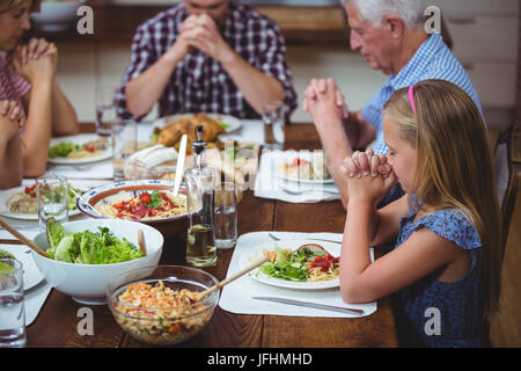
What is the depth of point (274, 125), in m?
2.17
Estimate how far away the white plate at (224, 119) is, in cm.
247.9
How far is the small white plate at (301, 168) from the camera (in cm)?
196.7
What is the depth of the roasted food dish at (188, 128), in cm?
215.2
